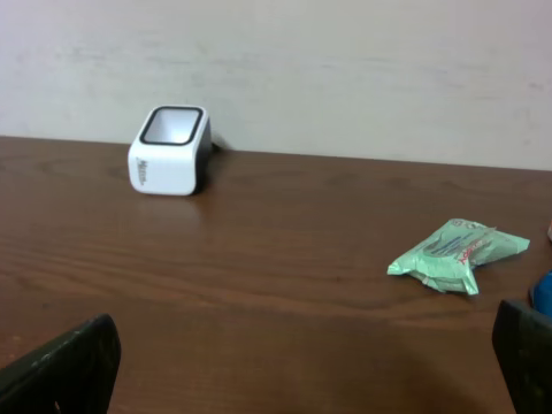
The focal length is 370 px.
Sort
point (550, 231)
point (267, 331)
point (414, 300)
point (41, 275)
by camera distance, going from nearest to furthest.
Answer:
point (267, 331) < point (414, 300) < point (41, 275) < point (550, 231)

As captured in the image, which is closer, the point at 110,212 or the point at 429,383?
the point at 429,383

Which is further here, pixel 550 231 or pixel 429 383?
pixel 550 231

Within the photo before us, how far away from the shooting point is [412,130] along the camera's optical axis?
1.827 ft

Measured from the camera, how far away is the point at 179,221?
44.8 cm

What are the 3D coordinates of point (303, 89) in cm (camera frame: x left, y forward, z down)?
(-4.1, 55.3, -17.5)

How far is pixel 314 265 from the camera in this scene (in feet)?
1.240

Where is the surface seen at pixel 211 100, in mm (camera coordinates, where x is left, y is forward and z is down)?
(100, 586, -166)

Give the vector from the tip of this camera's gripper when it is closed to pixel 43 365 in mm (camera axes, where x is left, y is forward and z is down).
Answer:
(49, -22, -5)

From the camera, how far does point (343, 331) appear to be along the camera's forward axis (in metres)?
0.305

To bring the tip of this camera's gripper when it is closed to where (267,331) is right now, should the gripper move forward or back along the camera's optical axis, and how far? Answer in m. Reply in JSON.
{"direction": "forward", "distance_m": 0.212}

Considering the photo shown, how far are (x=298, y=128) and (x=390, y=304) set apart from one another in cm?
33.8

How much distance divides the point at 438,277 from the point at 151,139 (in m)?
0.376

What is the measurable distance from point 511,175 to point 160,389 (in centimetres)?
55.9

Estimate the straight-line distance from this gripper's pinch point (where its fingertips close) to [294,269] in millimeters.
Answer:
280

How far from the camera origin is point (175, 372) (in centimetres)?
27.6

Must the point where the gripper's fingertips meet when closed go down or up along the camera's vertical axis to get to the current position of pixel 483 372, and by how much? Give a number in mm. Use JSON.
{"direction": "down", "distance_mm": 90}

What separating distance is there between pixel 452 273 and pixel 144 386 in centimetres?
26.4

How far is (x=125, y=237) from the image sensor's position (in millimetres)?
418

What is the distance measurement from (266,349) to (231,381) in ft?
0.120

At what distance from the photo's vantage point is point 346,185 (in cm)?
52.3

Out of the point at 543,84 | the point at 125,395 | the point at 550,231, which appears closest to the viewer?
the point at 125,395

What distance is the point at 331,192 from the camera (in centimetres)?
50.6

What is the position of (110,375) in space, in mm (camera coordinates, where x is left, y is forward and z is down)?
(41, 94, 42)

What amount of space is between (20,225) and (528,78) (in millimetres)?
674

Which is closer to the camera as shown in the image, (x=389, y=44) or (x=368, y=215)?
(x=368, y=215)

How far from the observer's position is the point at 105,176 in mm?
545
